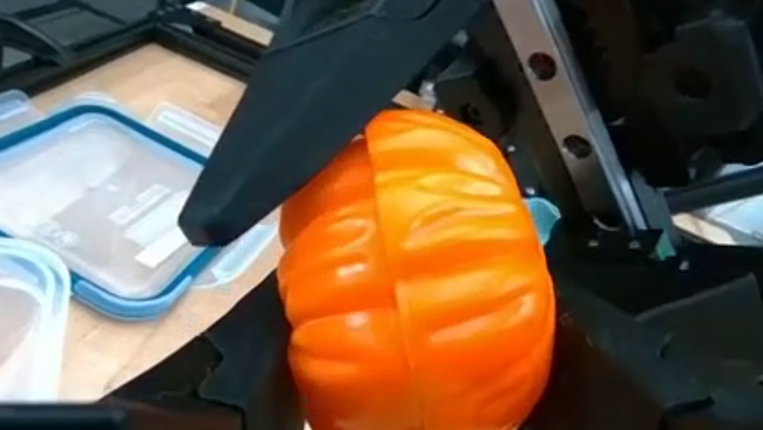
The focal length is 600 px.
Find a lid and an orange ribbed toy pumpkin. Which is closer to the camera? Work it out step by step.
Lid: pixel (70, 178), depth ≈ 39.1 cm
Orange ribbed toy pumpkin: pixel (415, 279), depth ≈ 7.4 cm
Comparison: 7.4 < 39.1
Closer to the camera: orange ribbed toy pumpkin
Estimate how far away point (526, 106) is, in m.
0.14
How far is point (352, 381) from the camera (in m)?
0.07
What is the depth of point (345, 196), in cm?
8.2
